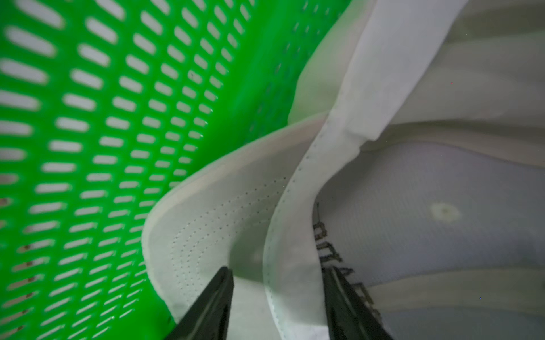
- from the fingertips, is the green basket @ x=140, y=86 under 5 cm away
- nope
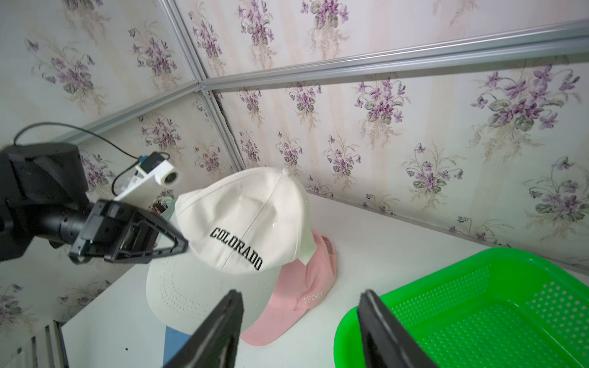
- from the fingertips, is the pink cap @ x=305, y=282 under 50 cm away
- yep
